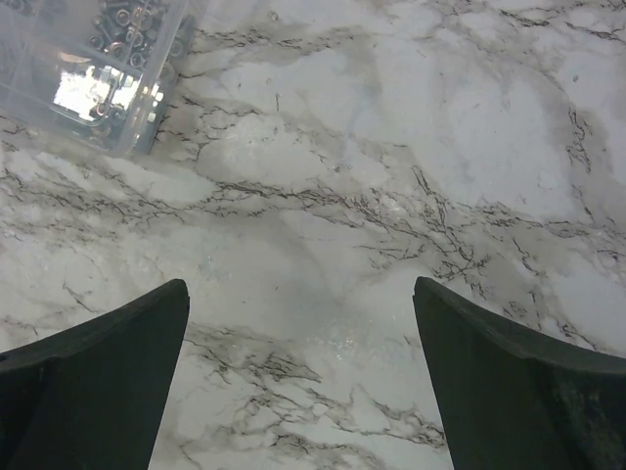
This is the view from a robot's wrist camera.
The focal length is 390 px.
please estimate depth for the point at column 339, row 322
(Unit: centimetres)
The depth is 25.7 centimetres.

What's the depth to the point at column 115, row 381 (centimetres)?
9.5 centimetres.

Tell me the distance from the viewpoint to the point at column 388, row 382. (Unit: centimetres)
It's about 26.1 centimetres away.

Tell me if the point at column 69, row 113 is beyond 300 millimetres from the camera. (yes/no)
No.

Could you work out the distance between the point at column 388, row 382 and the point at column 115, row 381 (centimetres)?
That's roughly 20.4 centimetres.

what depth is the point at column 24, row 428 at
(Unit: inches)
2.6 inches.

